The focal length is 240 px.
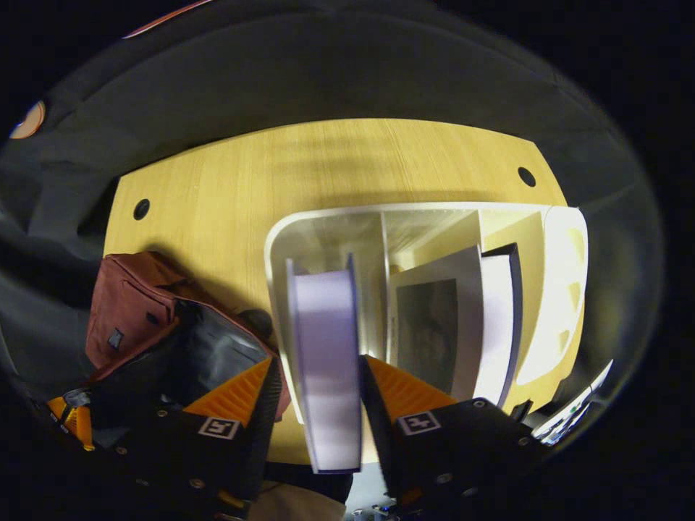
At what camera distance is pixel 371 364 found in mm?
129

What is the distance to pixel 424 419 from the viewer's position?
0.213 feet

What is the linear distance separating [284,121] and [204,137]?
15.7 cm

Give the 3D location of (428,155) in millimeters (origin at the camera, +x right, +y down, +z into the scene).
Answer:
(157, -217, 370)

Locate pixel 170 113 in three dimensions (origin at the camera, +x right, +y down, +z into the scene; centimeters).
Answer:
(-25.3, -26.3, 20.5)

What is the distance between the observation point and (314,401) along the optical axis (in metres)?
0.116

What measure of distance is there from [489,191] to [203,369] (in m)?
0.601

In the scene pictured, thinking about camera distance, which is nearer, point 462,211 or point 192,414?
point 192,414

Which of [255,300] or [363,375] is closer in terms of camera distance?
[363,375]

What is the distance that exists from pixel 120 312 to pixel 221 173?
0.341 m

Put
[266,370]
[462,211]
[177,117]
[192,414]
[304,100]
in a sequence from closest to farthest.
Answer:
1. [192,414]
2. [266,370]
3. [462,211]
4. [177,117]
5. [304,100]

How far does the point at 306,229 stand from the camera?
0.179 metres

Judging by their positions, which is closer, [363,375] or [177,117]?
[363,375]

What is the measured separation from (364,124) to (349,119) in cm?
3.3

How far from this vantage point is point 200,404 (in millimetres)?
70

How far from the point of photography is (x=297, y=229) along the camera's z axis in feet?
0.573

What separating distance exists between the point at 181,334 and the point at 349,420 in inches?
11.36

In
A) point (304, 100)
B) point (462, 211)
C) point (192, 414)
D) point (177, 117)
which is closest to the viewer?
point (192, 414)

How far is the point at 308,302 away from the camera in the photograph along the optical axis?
0.431ft

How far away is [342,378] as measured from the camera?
12.1 cm

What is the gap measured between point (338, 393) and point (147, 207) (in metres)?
0.543

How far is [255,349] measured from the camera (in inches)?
10.74

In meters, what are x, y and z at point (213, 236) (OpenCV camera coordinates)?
(-0.226, -0.049, 0.346)
